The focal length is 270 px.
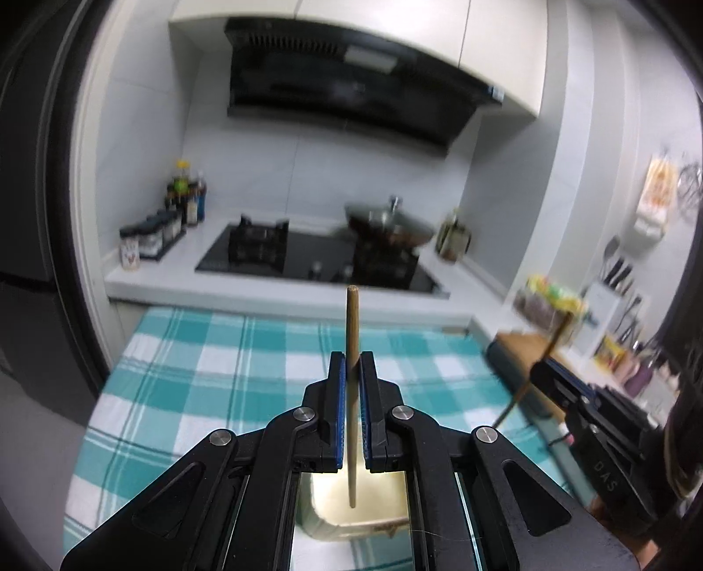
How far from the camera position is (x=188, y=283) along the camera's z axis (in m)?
0.570

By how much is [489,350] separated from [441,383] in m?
0.193

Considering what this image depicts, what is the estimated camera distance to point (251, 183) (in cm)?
98.6

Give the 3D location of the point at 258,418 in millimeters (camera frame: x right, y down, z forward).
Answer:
(-146, 206, 387)

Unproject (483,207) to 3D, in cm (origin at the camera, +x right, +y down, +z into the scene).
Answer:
(57.5, -36.0, 102.4)

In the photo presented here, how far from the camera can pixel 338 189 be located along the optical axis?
42.07 inches

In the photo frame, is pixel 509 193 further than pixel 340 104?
Yes

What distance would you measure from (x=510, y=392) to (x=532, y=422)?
0.339ft

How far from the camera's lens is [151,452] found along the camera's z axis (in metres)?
0.265

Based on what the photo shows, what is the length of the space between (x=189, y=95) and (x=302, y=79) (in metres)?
0.470

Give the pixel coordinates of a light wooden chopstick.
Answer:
(351, 334)

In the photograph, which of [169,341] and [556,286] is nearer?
[169,341]

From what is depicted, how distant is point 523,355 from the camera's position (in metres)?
0.563

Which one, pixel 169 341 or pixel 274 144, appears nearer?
pixel 169 341

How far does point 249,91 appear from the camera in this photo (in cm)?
68.8

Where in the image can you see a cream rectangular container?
(334, 501)

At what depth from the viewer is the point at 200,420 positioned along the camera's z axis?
1.147 feet

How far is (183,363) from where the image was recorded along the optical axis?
43.6cm

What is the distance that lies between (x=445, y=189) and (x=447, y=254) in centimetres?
30.6
